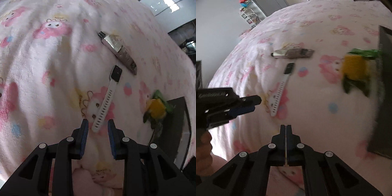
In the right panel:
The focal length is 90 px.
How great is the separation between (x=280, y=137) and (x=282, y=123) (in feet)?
0.243

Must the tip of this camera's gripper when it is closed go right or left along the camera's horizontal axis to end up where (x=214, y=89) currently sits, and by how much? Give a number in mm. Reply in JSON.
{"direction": "left", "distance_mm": 88}

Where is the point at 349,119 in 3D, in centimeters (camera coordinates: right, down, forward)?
(8.8, 3.2, 12.6)

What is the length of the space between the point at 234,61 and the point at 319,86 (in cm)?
50.7

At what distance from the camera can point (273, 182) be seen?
4.16 inches

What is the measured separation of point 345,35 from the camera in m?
0.208

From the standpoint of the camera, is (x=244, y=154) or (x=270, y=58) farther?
(x=270, y=58)

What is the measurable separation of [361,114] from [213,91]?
217mm

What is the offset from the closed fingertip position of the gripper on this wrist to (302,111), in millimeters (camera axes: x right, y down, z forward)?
(26, -21, 34)

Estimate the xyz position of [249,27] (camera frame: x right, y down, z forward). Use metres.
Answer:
(-1.059, -1.822, 1.670)

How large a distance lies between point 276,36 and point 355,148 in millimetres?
463

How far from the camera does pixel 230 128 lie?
0.206 meters

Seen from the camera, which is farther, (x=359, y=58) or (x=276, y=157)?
(x=359, y=58)

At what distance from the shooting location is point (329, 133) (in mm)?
128

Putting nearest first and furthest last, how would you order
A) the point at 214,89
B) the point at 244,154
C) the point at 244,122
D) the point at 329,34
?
the point at 244,154 → the point at 214,89 → the point at 244,122 → the point at 329,34

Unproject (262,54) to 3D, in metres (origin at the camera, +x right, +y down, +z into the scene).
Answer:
(-0.110, -0.163, 0.303)

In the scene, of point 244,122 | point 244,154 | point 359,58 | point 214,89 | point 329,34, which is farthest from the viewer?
point 329,34

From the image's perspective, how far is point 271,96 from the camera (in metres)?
0.203

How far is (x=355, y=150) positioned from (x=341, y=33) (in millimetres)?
312

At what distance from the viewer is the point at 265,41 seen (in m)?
0.356

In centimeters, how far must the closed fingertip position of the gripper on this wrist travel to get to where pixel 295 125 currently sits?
3.0

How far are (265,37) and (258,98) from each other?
384 millimetres

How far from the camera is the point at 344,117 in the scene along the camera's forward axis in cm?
13.1

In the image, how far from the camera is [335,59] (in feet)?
0.601

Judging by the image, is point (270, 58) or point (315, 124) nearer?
point (315, 124)

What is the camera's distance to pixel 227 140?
7.60 inches

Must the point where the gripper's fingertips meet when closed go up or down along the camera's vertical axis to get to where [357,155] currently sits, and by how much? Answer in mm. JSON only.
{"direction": "down", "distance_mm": 39}
